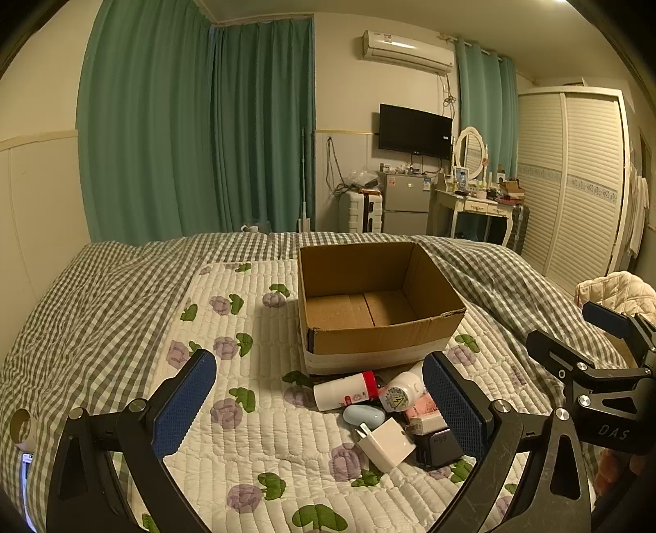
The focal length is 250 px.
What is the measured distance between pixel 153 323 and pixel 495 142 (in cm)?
296.2

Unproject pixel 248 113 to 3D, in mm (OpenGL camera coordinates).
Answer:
(-628, 1513, -1860)

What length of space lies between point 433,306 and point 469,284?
15.1 centimetres

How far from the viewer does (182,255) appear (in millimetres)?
568

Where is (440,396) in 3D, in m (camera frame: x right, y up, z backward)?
(0.050, -0.047, -0.086)

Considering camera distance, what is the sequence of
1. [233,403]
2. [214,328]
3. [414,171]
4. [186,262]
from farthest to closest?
[414,171], [186,262], [214,328], [233,403]

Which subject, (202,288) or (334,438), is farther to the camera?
(202,288)

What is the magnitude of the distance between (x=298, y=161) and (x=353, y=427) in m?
2.236

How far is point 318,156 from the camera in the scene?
2043 millimetres

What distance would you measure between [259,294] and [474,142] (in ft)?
8.328

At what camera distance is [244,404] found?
0.885 ft

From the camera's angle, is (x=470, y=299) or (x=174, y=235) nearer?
(x=470, y=299)

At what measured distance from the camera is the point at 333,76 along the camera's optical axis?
5.581 feet

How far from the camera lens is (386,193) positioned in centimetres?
181.8

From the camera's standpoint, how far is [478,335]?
36.6cm

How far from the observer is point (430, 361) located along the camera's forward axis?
3.89 inches

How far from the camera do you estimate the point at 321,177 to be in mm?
2129

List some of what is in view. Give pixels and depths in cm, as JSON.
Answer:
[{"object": "red cap", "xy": [371, 385], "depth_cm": 27.5}, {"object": "pink box", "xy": [424, 408], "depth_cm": 27.3}, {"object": "white charger cube", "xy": [386, 445], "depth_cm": 22.1}, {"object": "black charger", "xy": [439, 447], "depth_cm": 20.9}, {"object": "floral quilt", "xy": [246, 410], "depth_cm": 26.2}, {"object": "white bottle", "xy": [404, 392], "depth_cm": 25.4}]
